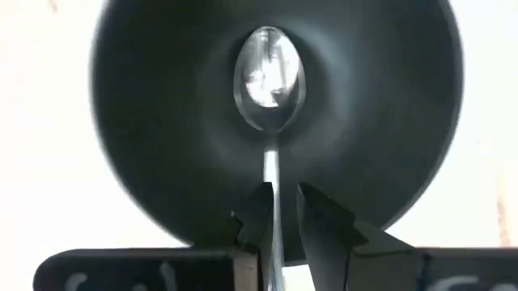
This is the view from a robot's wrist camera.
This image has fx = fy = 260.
Q: If the end effector travels 3 cm straight along where it's pointed, does it stop short of the silver spoon at column 269, row 77? (Y/N)
A: Y
Q: Which way should you move, and how far in each direction, so you point directly at the silver spoon at column 269, row 77? Report lengths in centimeters. Positive means right and up.
A: [-0.6, 4.3]
